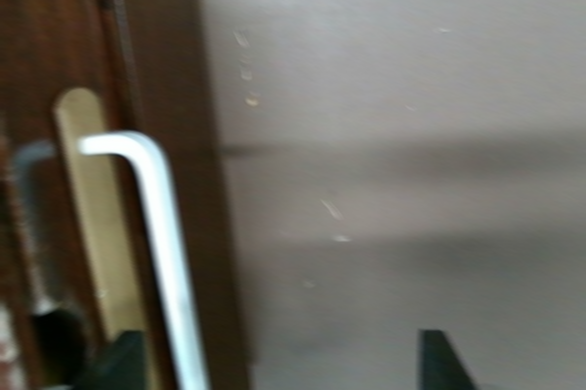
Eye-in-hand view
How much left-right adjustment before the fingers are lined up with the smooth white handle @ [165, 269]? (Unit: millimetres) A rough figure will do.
Maybe 56 mm left.

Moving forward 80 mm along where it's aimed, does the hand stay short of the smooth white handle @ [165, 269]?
no

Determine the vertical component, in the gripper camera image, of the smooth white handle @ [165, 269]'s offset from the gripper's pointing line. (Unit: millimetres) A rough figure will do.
A correction of 11 mm up.

